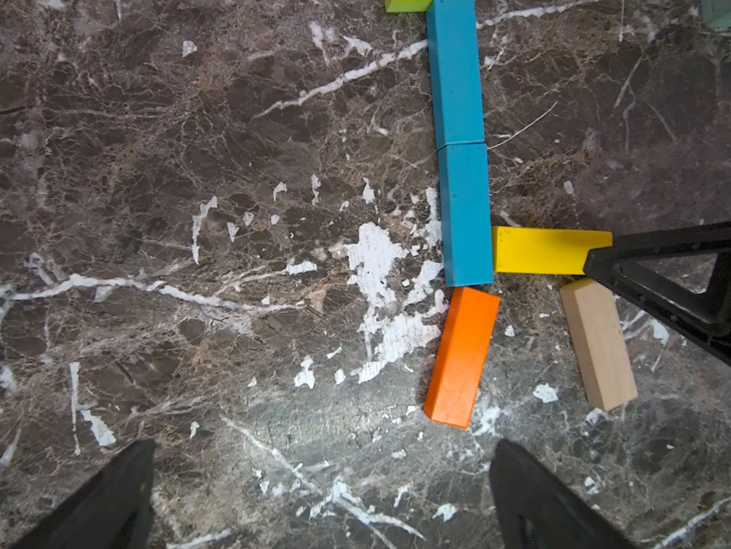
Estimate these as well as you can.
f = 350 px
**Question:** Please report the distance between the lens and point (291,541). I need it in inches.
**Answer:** 9.7 inches

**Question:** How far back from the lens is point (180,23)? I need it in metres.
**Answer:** 0.209 metres

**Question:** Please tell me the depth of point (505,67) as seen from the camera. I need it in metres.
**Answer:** 0.269 metres

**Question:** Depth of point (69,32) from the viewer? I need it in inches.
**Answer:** 7.6 inches

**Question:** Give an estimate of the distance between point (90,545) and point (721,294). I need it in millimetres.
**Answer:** 263 millimetres

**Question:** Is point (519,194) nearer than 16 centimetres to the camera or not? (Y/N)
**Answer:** N

